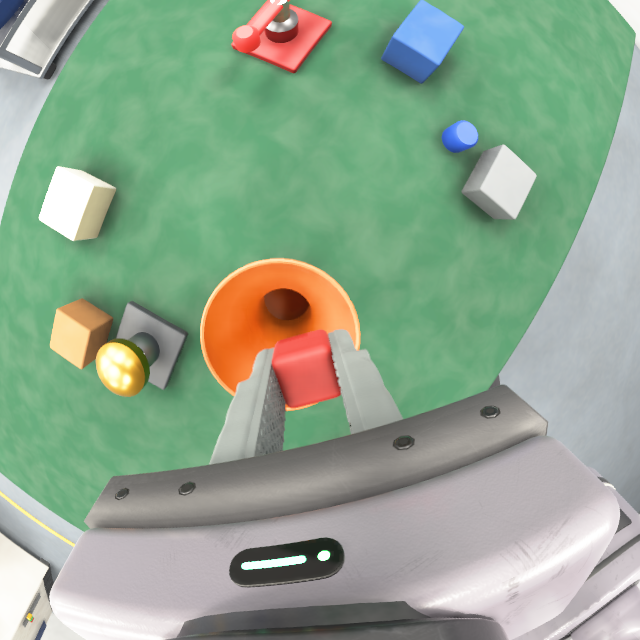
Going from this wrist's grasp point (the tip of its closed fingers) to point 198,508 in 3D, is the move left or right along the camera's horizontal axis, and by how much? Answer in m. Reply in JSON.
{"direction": "left", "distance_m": 0.018}

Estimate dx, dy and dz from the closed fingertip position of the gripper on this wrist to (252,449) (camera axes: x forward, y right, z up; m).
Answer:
(-0.090, -0.013, -0.018)

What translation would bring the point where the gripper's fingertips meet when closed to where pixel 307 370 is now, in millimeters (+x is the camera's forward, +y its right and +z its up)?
(-29, 1, -2)

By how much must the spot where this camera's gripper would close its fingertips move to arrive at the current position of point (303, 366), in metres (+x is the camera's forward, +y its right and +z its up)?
(-0.029, 0.000, 0.000)

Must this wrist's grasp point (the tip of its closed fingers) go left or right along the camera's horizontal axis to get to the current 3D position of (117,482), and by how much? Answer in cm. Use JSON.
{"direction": "left", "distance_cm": 4.8}

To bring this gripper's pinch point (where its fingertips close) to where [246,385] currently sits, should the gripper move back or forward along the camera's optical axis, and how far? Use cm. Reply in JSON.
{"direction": "back", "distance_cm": 4.5}

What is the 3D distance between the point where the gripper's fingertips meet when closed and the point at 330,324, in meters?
0.10

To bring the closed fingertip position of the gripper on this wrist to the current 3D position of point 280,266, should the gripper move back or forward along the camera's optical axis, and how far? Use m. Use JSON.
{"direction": "forward", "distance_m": 0.053}

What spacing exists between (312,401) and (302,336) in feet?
0.12

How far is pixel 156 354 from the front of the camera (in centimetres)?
37.3

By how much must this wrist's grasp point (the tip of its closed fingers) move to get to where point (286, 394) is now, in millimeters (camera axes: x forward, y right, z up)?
(-25, -9, -15)

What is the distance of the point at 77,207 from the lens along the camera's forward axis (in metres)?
0.29

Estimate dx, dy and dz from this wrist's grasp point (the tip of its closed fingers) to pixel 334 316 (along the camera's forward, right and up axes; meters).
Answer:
(0.088, 0.019, 0.025)

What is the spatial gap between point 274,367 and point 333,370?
28 mm

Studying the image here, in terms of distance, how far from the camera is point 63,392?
406mm

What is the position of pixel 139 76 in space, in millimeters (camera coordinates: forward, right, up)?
(293, -229, 309)

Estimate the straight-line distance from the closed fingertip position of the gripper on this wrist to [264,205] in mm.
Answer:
235

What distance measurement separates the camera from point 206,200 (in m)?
0.35

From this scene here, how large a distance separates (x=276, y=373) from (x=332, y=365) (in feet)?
0.09

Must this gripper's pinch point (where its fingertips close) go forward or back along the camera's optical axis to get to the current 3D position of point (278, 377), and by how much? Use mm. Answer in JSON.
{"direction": "back", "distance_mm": 27}
